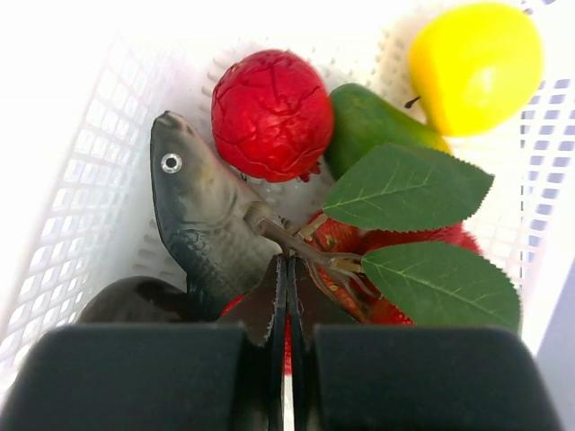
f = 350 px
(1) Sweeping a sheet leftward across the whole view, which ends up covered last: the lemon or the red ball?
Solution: the red ball
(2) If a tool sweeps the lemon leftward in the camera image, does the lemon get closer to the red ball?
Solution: yes
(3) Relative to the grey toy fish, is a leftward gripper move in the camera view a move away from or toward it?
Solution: toward
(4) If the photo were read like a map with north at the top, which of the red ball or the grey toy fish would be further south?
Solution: the grey toy fish
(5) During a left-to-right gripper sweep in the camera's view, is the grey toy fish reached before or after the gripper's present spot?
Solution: before
